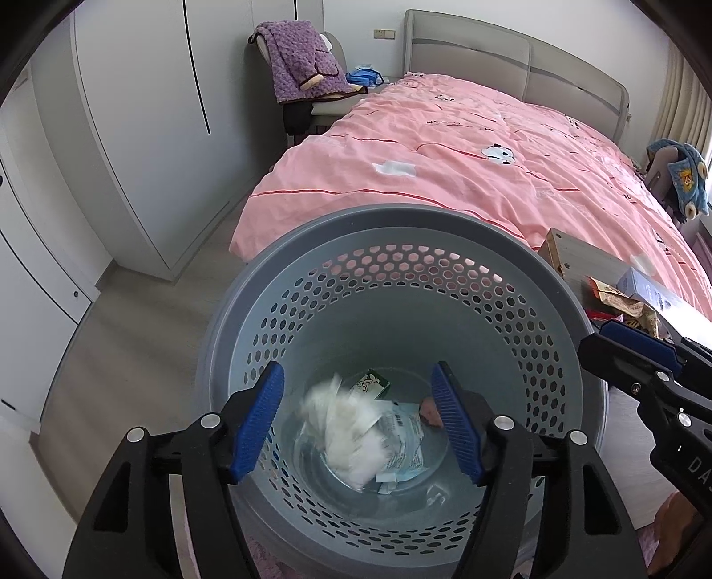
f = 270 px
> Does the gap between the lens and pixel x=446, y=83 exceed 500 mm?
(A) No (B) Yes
(B)
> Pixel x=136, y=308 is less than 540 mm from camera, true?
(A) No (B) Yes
(A)
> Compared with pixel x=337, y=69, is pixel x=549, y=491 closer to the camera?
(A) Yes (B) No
(A)
